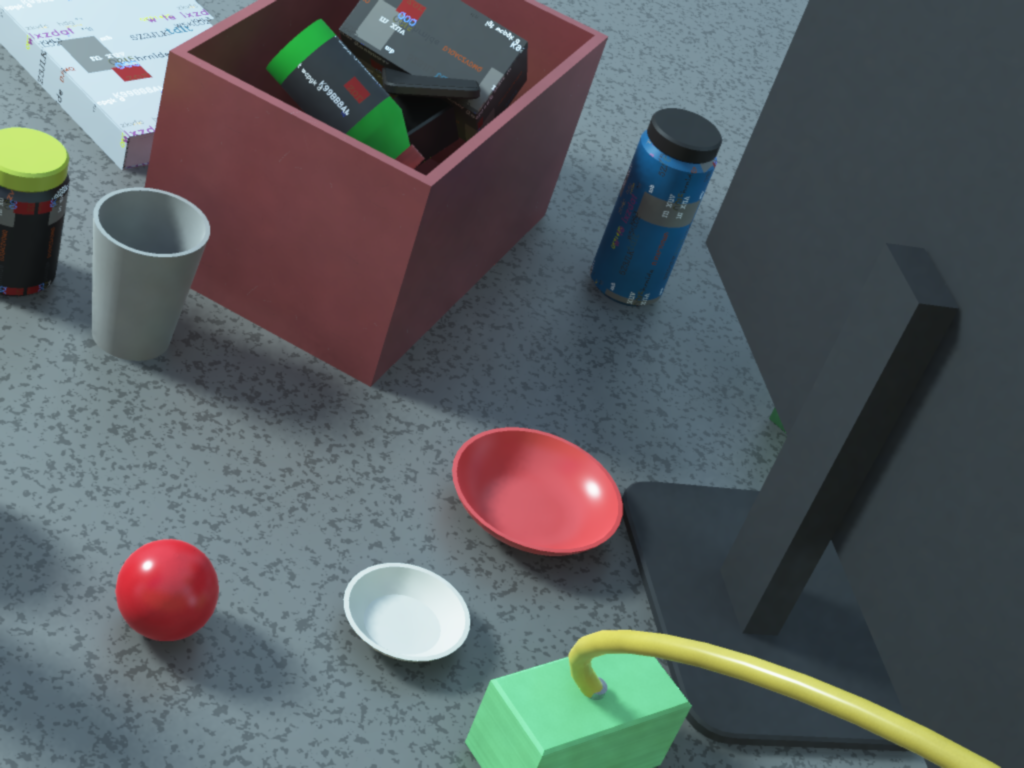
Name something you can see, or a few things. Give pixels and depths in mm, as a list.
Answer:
- monitor [885, 400]: 990 mm
- jar [656, 206]: 1308 mm

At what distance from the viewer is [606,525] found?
3.735 ft

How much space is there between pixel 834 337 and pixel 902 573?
0.563ft

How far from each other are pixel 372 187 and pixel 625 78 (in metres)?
0.601

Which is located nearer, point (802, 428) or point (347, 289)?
point (802, 428)

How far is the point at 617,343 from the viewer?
4.361ft

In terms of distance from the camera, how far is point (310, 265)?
1177mm

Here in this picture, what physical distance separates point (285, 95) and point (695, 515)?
455mm

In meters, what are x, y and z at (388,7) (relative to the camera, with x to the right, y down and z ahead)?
(-0.090, -0.274, 1.269)

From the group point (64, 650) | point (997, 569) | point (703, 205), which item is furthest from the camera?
point (703, 205)

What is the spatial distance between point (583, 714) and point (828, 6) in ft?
1.626

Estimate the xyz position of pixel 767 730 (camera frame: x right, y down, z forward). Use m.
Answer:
(0.154, 0.209, 1.049)

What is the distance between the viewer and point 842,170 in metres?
1.098

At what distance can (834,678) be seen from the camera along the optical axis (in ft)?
3.607

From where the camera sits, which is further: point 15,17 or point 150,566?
point 15,17

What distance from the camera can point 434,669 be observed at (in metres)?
1.025

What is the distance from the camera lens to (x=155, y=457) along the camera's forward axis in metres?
1.095

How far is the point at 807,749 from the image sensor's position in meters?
1.060
